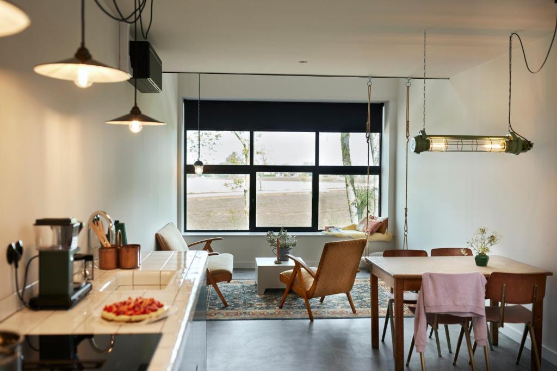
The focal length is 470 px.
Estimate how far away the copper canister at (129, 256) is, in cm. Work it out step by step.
Endpoints: (129, 244), (129, 269)
True span: about 16.0 cm
Apparent span = 269 - 244 = 25 px
Distance = focal length * true span / apparent span = 470 * 16.0 / 25 = 300.8 cm
